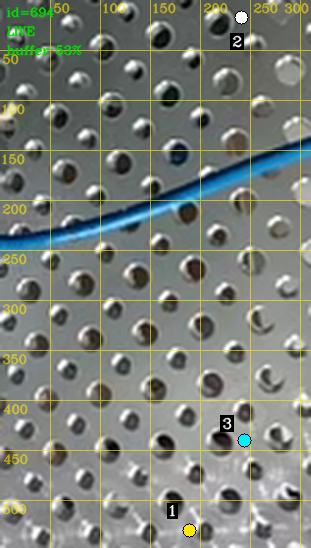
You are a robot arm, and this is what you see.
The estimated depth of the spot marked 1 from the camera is 29 centimetres.
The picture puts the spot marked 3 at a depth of 29 centimetres.
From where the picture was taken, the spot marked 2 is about 27 centimetres away.
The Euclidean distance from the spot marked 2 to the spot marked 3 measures 14 centimetres.
